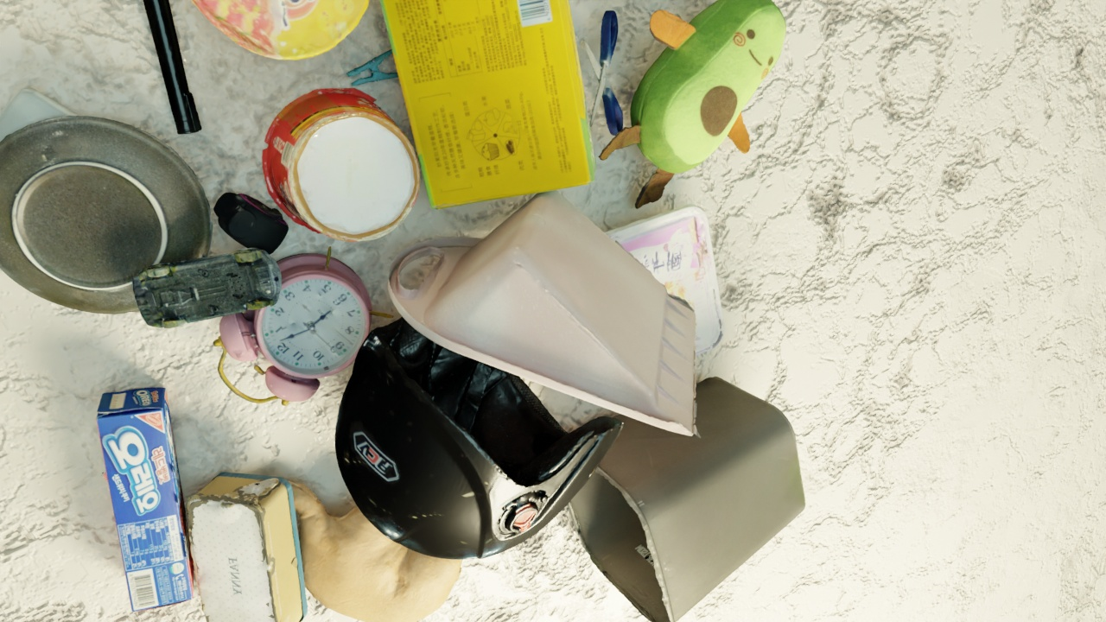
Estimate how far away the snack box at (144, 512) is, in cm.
74.2
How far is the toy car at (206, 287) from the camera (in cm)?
68.2
